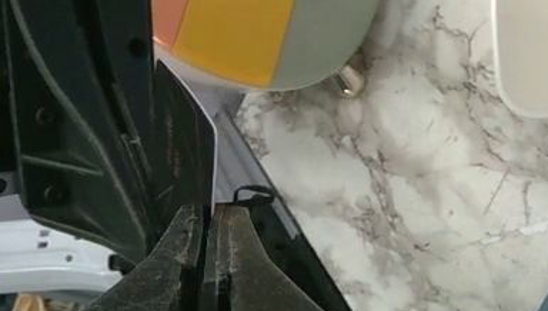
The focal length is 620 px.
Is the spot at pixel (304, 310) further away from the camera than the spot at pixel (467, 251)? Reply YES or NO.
NO
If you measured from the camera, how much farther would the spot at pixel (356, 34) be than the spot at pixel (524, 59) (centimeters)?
20.0 cm
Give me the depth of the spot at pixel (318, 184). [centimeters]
55.1 cm
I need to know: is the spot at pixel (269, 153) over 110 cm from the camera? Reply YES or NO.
NO
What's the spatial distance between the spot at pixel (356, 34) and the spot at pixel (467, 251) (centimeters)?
20.6 cm
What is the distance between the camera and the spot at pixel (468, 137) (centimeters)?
41.4 cm
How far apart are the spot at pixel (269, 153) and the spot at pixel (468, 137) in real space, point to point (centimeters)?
27.0 cm
